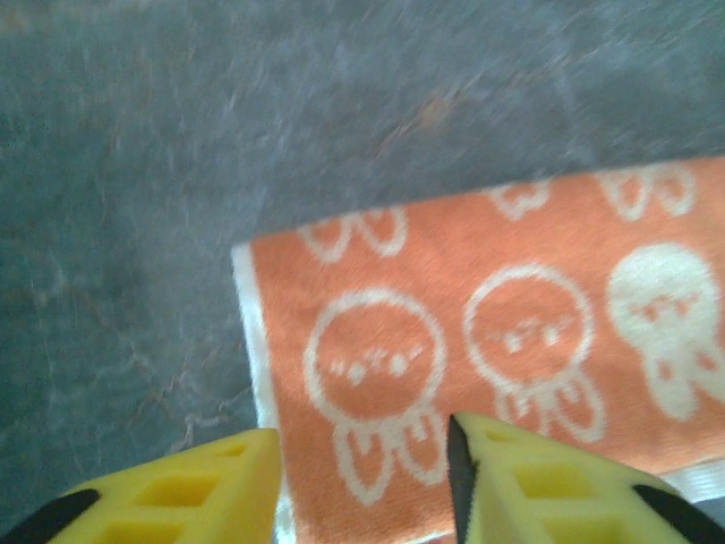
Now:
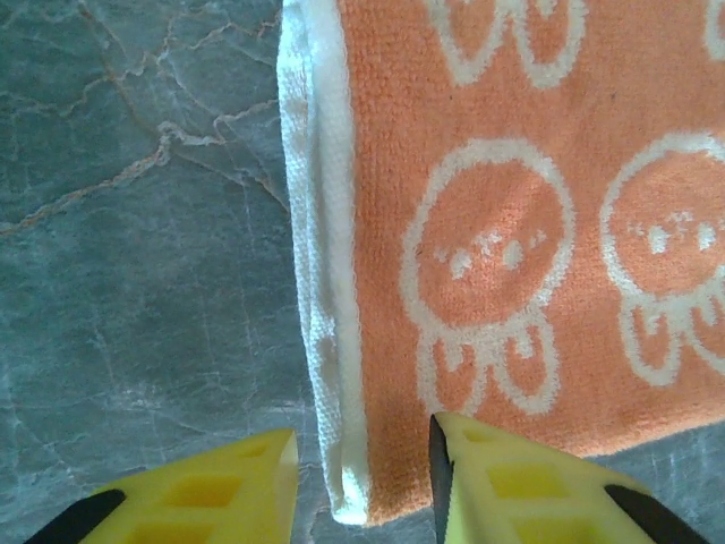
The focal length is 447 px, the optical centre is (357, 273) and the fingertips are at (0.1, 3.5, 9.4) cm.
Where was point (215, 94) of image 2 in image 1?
[218, 389]
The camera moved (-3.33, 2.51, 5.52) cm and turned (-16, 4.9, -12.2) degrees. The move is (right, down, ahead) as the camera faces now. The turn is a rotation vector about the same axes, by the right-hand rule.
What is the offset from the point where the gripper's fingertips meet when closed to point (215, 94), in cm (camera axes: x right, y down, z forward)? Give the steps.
In image 1: (218, 389)
Lens distortion: small
With the camera's turn undone = (218, 389) rotated by (16, -4.9, 12.2) degrees = (170, 228)
Shift in y = 228 - 94 = 134 px
Pixels from centre = 228 - 273 = -45 px
Depth = (focal length * move down - pixels from centre * move ahead) / shift = (447 * 2.51 - (-45) * 5.52) / 134 = (1121.97 - (-248.4)) / 134 = 1370.37 / 134 = 10.2 cm
Right of the camera = (x - centre x) * depth / focal length = (215 - 357) * 10.2 / 447 = -3.2 cm
Down from the camera = (y - centre y) * depth / focal length = (94 - 273) * 10.2 / 447 = -4.1 cm
Offset = (right, down, depth) - fingertips = (-3.2, -4.1, 10.2) - (0.1, 3.5, 9.4) = (-3.3, -7.6, 0.8) cm
Would closing now pinch that exact spot? no
